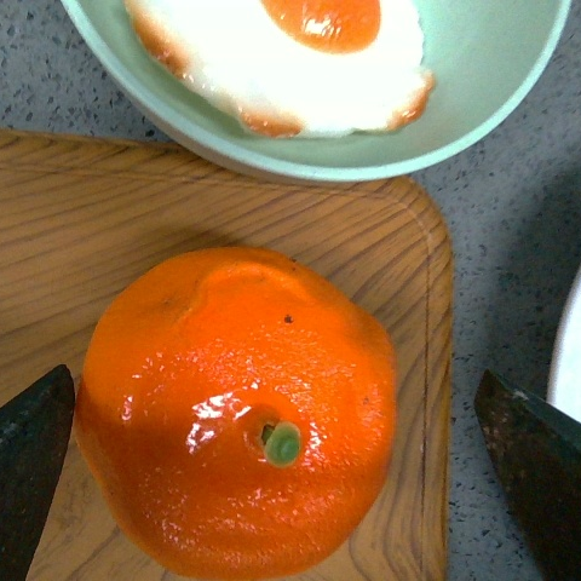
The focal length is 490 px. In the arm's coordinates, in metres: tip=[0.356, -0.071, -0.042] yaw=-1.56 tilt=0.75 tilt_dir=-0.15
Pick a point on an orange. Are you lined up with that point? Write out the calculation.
Orange: at (234, 416)
Spot straight below the gripper: (275, 385)
Gap right in the image ≈ -0.010 m
Gap up in the image ≈ -0.007 m
Image right, in the arm's axes = (cos(yaw), sin(yaw)) = (cos(-1.56), sin(-1.56)) = (0.011, -1.000)
Image up, in the arm's axes = (-sin(yaw), cos(yaw)) = (1.000, 0.011)
Move = gap right × image right + gap up × image up = -0.010 × (0.011, -1.000) + (-0.007) × (1.000, 0.011) = (-0.007, 0.010) m
Target = tip + move = (0.356, -0.071) + (-0.007, 0.010) = (0.349, -0.061) m
Length of the move = √((-0.007)² + 0.010²) = 0.012 m
Lined up (within 0.02 m)? 0.012 < 0.02, so yes
